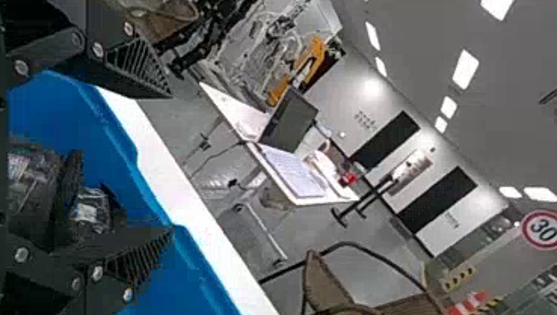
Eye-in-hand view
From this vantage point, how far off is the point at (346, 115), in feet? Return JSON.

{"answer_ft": 28.3}

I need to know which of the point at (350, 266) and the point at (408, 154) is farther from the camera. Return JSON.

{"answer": "point at (408, 154)"}

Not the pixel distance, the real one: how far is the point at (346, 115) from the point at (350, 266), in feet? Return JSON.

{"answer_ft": 17.9}

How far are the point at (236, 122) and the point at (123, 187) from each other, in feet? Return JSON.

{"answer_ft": 2.9}

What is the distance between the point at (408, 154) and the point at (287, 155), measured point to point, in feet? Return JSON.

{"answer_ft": 26.1}

